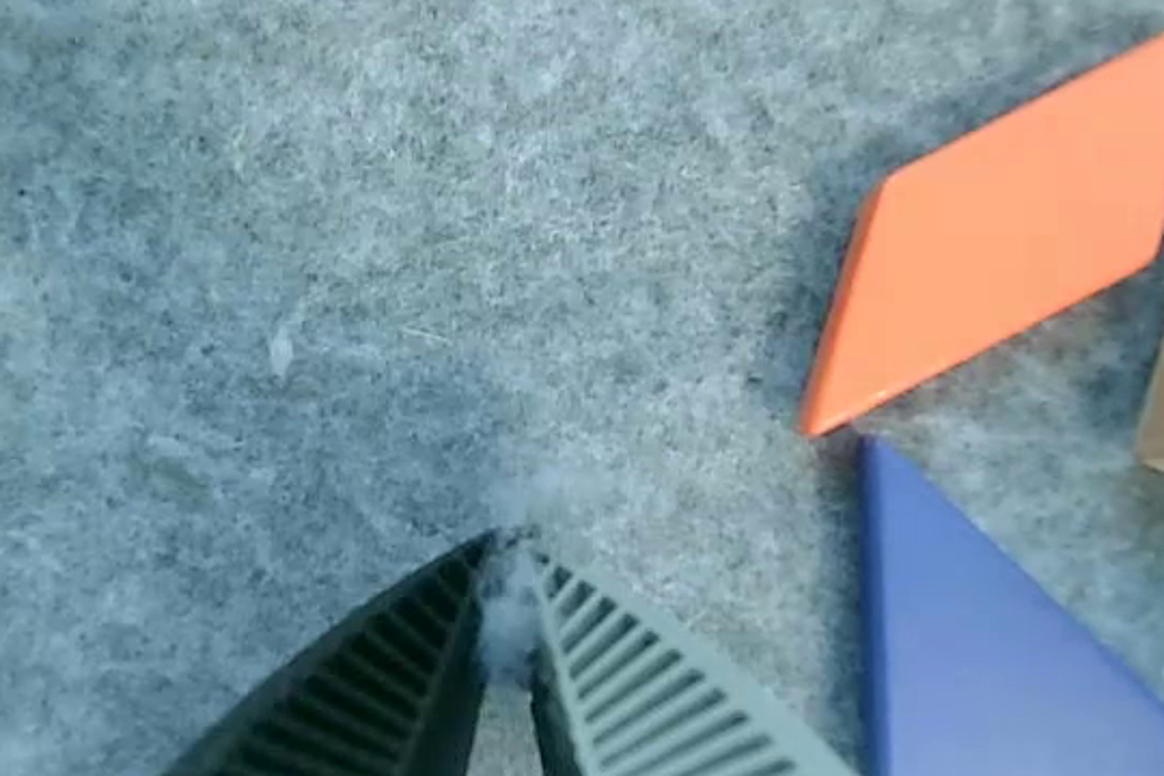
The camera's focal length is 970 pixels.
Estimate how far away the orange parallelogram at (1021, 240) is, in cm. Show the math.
Actual size ≈ 2.4 cm
Edges: (966, 135), (1058, 311)
Size in the image = √((1058 - 966)² + (311 - 135)²) = 199 px
Distance from the camera = focal length × actual size / size in the image = 970 × 2.4 / 199 = 11.7 cm
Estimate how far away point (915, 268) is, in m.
0.121
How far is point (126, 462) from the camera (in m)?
0.137
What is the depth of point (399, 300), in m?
0.136
